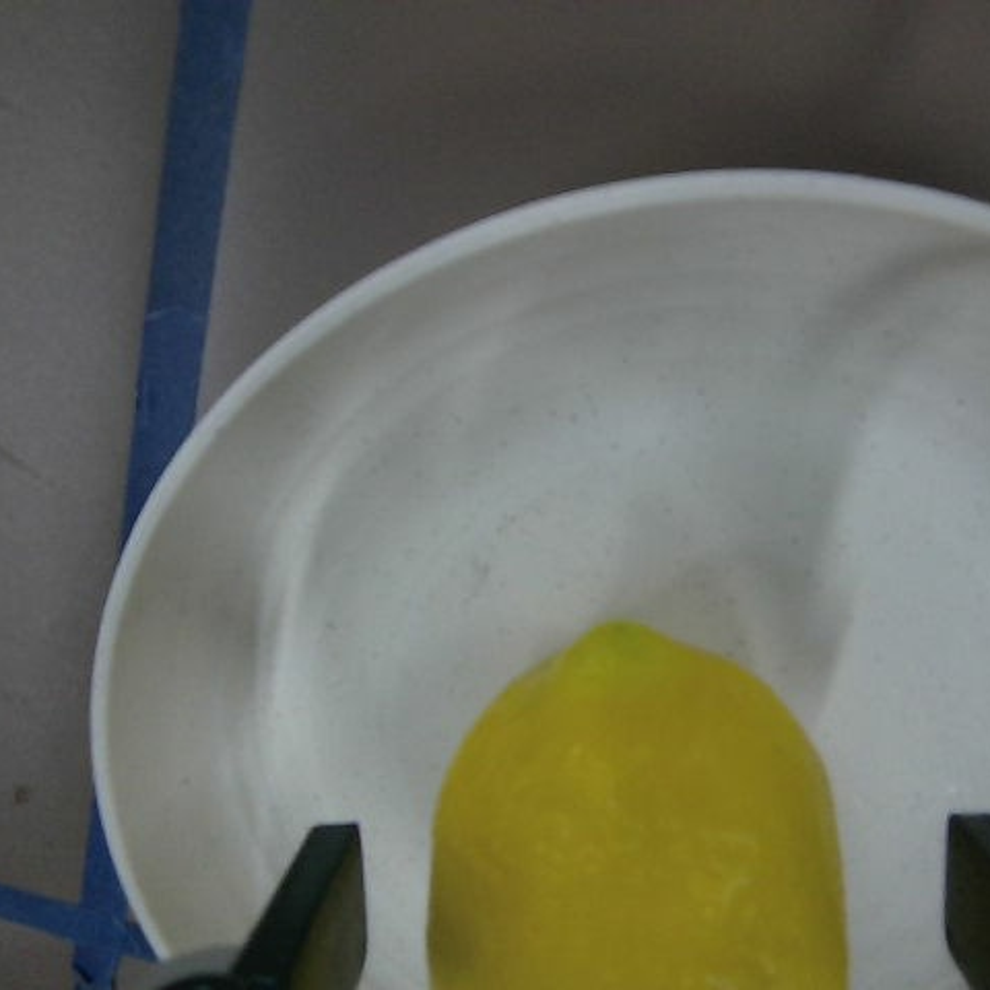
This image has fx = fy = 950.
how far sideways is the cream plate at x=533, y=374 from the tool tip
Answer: Estimate: 1.9 centimetres to the left.
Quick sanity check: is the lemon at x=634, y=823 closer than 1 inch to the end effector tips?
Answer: No.
